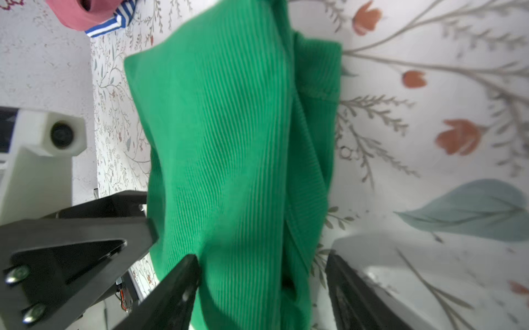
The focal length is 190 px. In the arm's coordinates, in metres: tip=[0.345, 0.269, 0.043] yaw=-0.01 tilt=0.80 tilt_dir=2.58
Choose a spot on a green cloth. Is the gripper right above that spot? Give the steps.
Green cloth: pixel (235, 88)
Spot straight below the gripper: (260, 266)
Offset right in the image ≈ -0.001 m
Offset up in the image ≈ 0.080 m
Image right, in the arm's axes = (cos(yaw), sin(yaw)) = (cos(-0.01), sin(-0.01)) = (1.000, -0.010)
Image up, in the arm's axes = (-sin(yaw), cos(yaw)) = (0.010, 1.000)
Move = offset right × image right + offset up × image up = -0.001 × (1.000, -0.010) + 0.080 × (0.010, 1.000) = (0.000, 0.080) m
New position = tip + move = (0.345, 0.269) + (0.000, 0.080) = (0.345, 0.349) m
Distance to move = √(0.000² + 0.080²) = 0.080 m
Lined up (within 0.02 m)? 0.080 ≥ 0.02, so no
